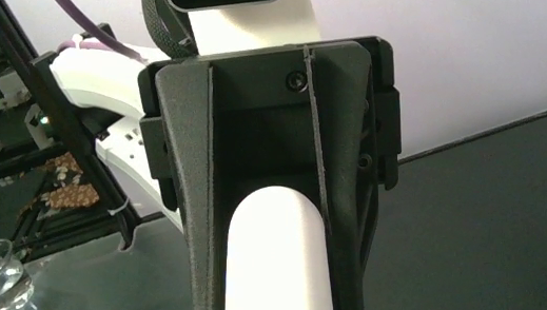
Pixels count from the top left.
[request] what depth is the spot at pixel x=495, y=13 at
(in cm)
[reply] roughly 68.3 cm
[request] Camera distance of the spot at pixel x=15, y=176 (cm)?
[reply] roughly 119.8 cm
[request] Which object lies further away from the lens, the spot at pixel x=494, y=104 or the spot at pixel x=114, y=147?
[reply] the spot at pixel x=494, y=104
[request] The spot at pixel x=293, y=4 vs the spot at pixel x=183, y=270: is the first one nearer the camera? Reply YES or NO.
[reply] YES
[request] Please report the distance between the lens and the spot at pixel x=428, y=245. (in cm)
[reply] roughly 60.0 cm
